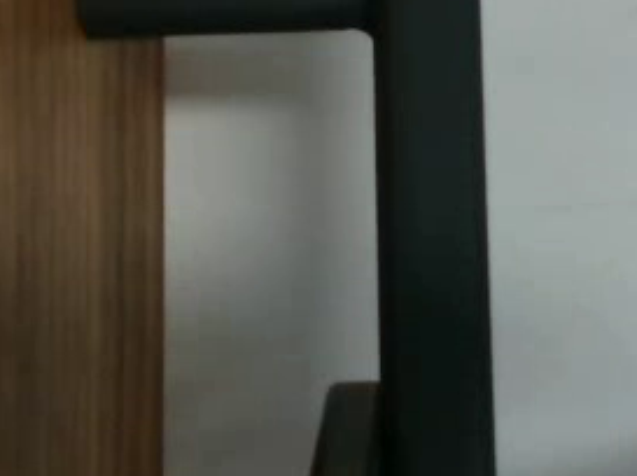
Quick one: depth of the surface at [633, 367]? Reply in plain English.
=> Maybe 24.5 cm.
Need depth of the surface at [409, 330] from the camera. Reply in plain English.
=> That's 16.4 cm.
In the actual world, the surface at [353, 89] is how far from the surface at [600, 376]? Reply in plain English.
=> roughly 6.9 cm
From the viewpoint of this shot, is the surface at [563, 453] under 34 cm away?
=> yes
